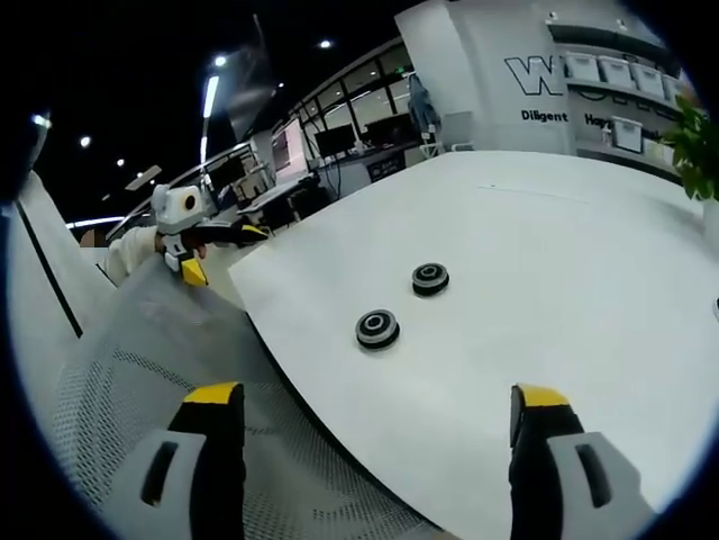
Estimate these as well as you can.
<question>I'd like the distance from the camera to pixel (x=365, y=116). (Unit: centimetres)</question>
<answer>355.7 cm</answer>
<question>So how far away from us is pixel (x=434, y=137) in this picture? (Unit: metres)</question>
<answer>2.263 m</answer>
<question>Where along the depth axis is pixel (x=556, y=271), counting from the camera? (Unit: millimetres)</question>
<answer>226 mm</answer>
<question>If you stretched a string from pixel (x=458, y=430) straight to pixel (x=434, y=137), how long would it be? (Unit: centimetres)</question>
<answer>276.3 cm</answer>
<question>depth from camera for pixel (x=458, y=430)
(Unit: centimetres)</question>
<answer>13.8 cm</answer>
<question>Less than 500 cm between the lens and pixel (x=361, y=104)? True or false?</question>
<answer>true</answer>
